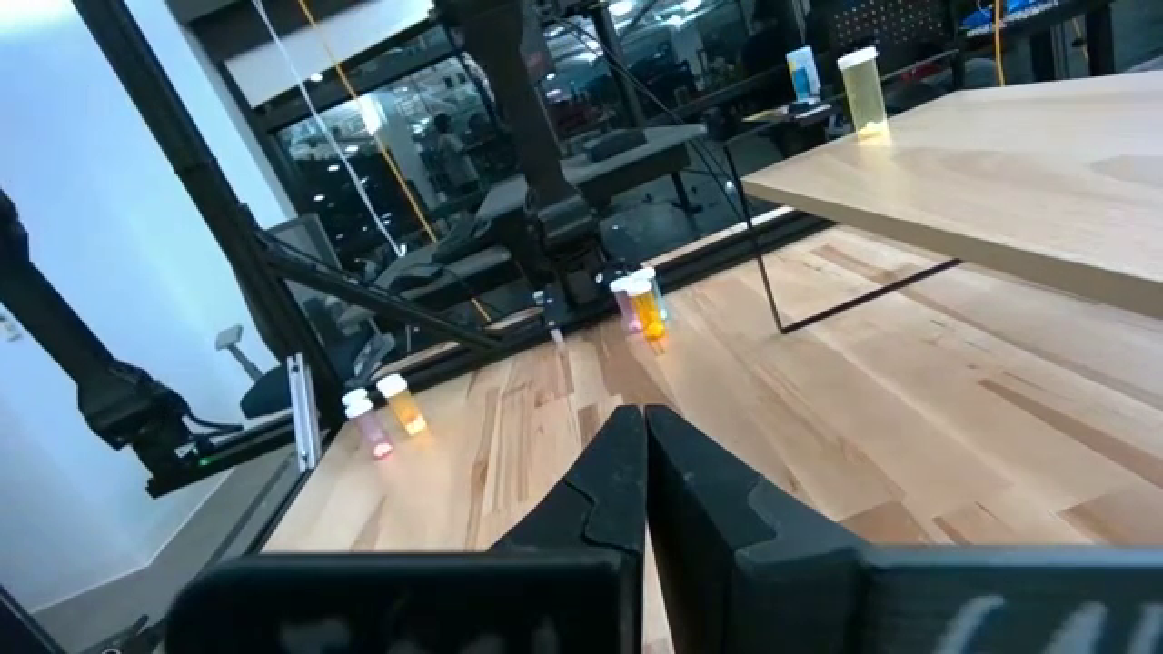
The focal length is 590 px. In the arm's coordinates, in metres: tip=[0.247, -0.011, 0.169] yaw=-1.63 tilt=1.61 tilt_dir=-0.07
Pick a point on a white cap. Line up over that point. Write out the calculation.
White cap: pixel (865, 53)
Going straight down, the gripper lands: below the picture
Error right in the picture ~ 0.216 m
Error up in the picture ~ 0.382 m
Picture right, in the arm's axes = (cos(yaw), sin(yaw)) = (cos(-1.63), sin(-1.63)) = (-0.059, -0.998)
Picture up, in the arm's axes = (-sin(yaw), cos(yaw)) = (0.998, -0.059)
Move = error right * picture right + error up * picture up = 0.216 * (-0.059, -0.998) + 0.382 * (0.998, -0.059) = (0.368, -0.238) m
Target = tip + move = (0.247, -0.011) + (0.368, -0.238) = (0.615, -0.249) m
Distance to move = sqrt(0.368**2 + (-0.238)**2) = 0.438 m
Lined up already (within 0.02 m)? 0.438 >= 0.02, so no
